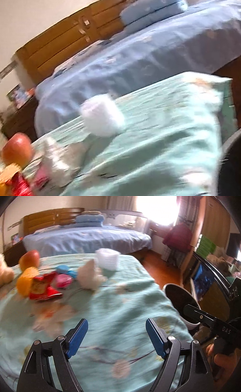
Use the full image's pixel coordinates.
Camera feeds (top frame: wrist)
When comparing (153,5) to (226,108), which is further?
(153,5)

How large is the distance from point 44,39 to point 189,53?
7.142 feet

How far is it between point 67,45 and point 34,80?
552 millimetres

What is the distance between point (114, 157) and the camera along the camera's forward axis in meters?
0.27

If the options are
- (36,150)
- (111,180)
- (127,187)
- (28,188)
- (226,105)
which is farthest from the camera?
(36,150)

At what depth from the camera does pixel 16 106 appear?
7.363 ft

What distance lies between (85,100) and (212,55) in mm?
499

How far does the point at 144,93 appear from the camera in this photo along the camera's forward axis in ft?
1.36

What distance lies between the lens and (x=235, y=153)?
0.20 m

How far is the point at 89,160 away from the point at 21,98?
7.356ft

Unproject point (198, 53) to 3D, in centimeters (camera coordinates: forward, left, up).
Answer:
(75.0, -27.2, 17.3)

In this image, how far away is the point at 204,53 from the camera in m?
0.76

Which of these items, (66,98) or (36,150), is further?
(66,98)

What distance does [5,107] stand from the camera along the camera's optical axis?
238.7 centimetres

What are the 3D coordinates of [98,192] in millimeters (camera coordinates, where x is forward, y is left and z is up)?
(227, 28, -104)

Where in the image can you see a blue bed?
(177, 47)

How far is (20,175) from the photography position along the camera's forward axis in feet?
1.09

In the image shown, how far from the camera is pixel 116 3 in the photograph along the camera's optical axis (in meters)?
2.75
